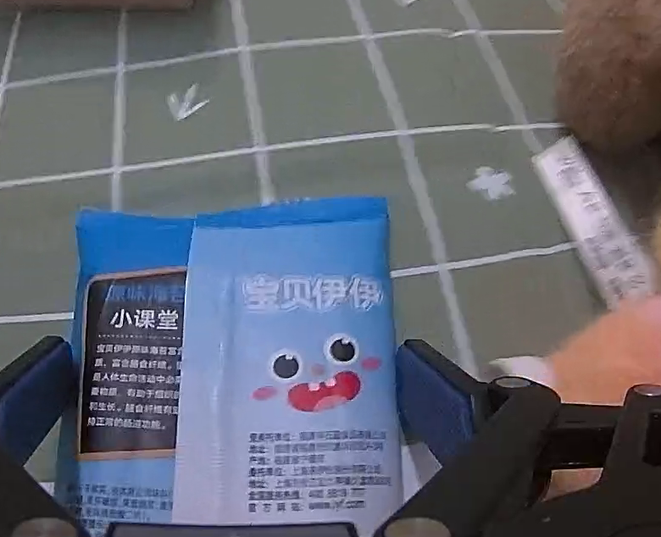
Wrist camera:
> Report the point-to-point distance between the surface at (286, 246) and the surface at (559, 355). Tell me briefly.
That's roughly 0.076m.
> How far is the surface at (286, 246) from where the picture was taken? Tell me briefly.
I'd say 0.158m.
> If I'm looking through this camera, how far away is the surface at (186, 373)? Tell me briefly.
The surface at (186, 373) sits about 0.143m away.
